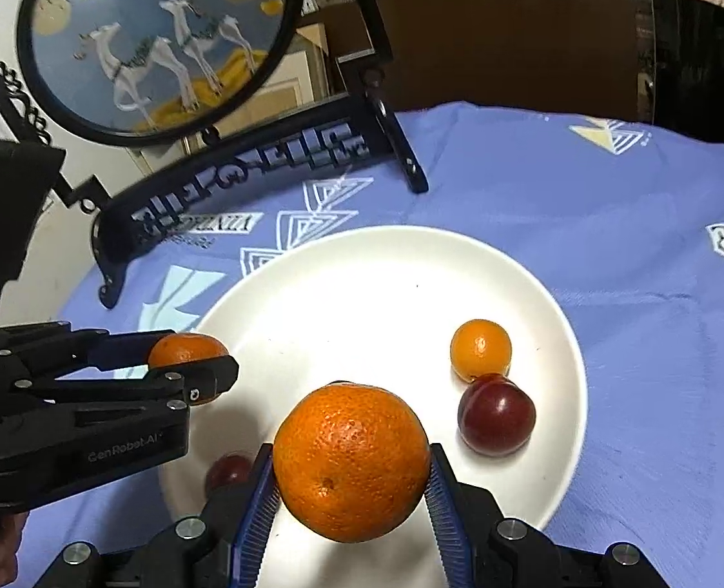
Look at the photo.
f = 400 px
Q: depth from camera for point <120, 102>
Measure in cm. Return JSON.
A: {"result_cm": 32.6}
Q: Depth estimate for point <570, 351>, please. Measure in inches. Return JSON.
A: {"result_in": 7.5}
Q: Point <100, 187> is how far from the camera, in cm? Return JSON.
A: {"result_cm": 38.6}
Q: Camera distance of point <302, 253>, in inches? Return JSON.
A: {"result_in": 11.9}
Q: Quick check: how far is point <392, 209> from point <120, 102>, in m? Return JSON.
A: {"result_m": 0.309}
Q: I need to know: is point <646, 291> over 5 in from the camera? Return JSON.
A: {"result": true}
